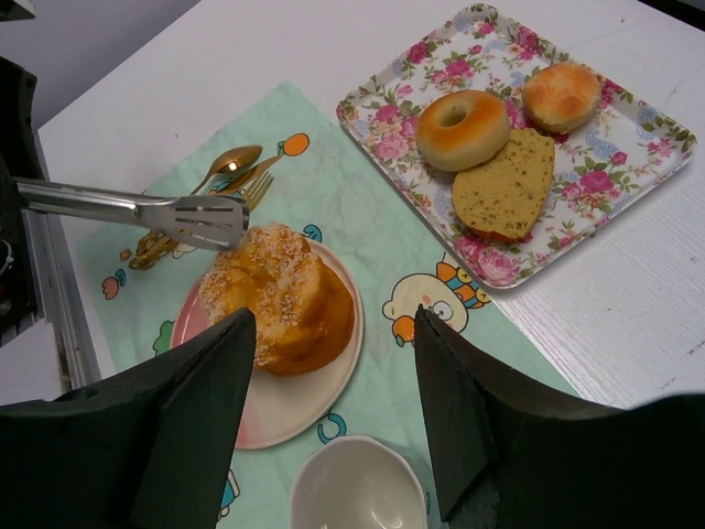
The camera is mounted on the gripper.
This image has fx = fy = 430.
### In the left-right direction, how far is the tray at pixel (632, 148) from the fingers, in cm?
25.3 cm right

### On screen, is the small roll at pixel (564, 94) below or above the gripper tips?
above

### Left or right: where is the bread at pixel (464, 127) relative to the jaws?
right

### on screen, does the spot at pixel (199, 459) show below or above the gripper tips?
below

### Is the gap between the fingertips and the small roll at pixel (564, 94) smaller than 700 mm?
yep

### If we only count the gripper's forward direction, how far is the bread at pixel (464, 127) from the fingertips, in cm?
25.3 cm

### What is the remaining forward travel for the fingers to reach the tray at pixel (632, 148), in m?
0.243 m

